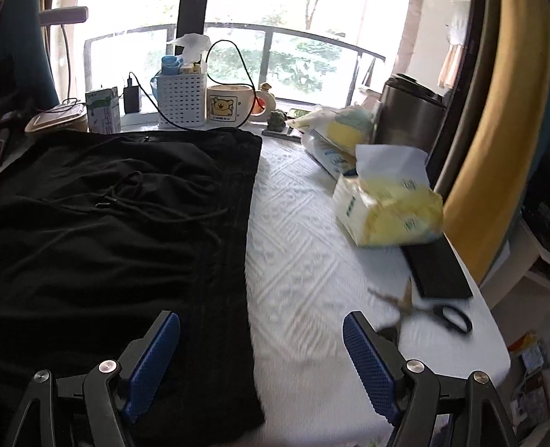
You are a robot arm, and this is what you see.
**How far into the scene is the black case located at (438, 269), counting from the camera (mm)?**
About 240 mm from the camera.

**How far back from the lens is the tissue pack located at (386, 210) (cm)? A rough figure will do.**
I'd estimate 23 cm.

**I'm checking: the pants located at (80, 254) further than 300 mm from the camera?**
no

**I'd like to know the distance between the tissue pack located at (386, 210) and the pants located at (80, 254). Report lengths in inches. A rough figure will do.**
That's roughly 11 in.

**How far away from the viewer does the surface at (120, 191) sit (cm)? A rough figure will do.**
26 cm or so.

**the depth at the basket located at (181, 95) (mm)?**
Around 446 mm.

